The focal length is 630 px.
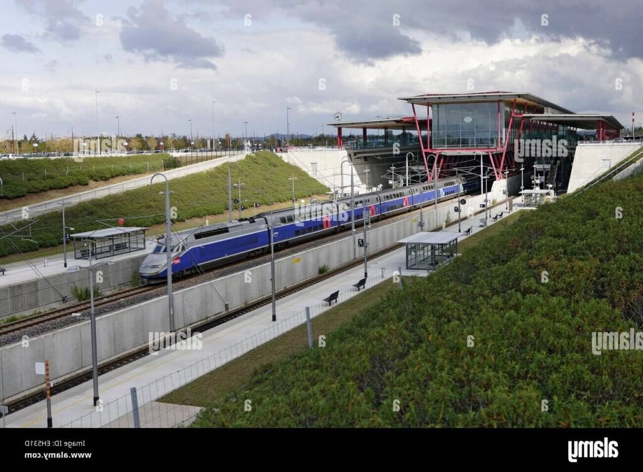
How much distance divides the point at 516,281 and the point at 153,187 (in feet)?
197

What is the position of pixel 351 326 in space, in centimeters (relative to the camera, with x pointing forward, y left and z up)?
(2014, -95, -288)

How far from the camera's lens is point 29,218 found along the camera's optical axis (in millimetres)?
58406

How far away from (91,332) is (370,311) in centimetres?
991

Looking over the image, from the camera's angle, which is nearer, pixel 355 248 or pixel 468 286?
pixel 468 286

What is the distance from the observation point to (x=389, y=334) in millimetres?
16547

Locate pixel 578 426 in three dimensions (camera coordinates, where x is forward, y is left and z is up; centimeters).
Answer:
(1074, -435, -323)

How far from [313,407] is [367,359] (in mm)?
2566

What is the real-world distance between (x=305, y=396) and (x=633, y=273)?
37.1 feet

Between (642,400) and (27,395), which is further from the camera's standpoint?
(27,395)

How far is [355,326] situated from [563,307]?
6.41 m

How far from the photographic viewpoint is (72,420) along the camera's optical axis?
787 inches

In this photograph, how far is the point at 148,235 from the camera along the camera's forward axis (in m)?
59.1

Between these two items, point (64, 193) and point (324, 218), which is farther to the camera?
point (64, 193)

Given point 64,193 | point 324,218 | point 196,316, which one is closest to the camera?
point 196,316

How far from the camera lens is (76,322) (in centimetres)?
2991

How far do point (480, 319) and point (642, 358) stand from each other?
392 centimetres

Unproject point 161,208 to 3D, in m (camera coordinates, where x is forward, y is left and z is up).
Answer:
(67.94, 17.12, 2.99)

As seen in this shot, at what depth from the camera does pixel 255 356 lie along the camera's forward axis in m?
25.6

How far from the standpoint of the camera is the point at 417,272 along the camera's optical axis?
142 ft

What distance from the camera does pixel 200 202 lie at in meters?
72.4

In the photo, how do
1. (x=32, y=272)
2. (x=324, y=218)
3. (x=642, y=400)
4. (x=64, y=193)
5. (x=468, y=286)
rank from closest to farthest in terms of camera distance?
1. (x=642, y=400)
2. (x=468, y=286)
3. (x=32, y=272)
4. (x=324, y=218)
5. (x=64, y=193)

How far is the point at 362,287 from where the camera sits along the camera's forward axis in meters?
37.7
